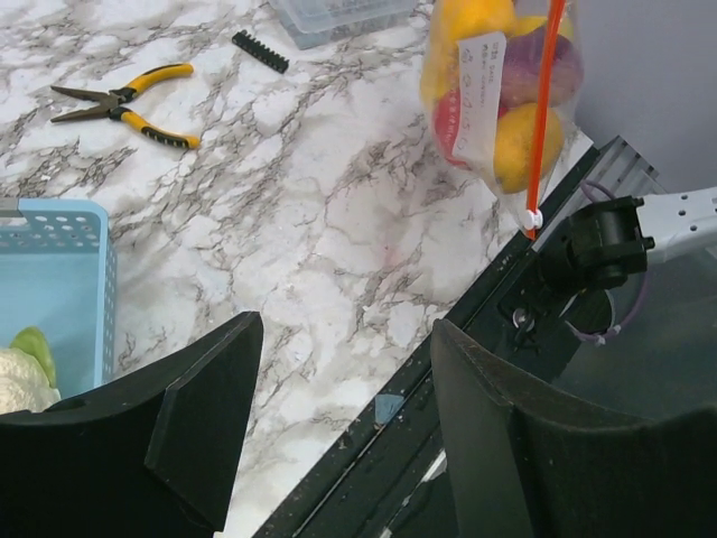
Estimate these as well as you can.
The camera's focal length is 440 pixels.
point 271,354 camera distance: 17.7 in
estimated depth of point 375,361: 18.8 in
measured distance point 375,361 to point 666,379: 16.1 in
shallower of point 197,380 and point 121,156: point 197,380
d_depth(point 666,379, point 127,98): 3.6 in
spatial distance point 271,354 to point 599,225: 14.6 in
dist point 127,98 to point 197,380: 19.9 in
